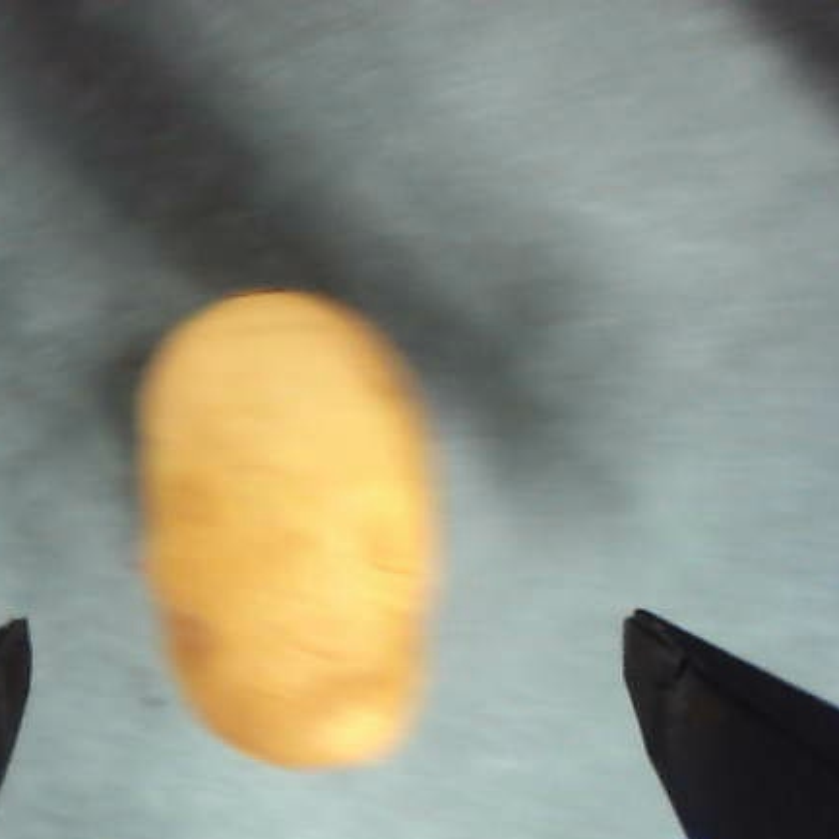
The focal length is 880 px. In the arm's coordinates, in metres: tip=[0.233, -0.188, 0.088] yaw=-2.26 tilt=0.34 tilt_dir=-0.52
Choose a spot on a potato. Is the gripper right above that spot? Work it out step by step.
Potato: pixel (287, 526)
Where the gripper would land: (337, 615)
Error right in the image ≈ -0.009 m
Error up in the image ≈ 0.016 m
Image right, in the arm's axes = (cos(yaw), sin(yaw)) = (cos(-2.26), sin(-2.26)) = (-0.636, -0.772)
Image up, in the arm's axes = (-sin(yaw), cos(yaw)) = (0.772, -0.636)
Move = error right × image right + error up × image up = -0.009 × (-0.636, -0.772) + 0.016 × (0.772, -0.636) = (0.018, -0.003) m
Target = tip + move = (0.233, -0.188) + (0.018, -0.003) = (0.251, -0.191) m
Distance to move = √(0.018² + (-0.003)²) = 0.018 m
Lined up (within 0.02 m)? 0.018 < 0.02, so yes
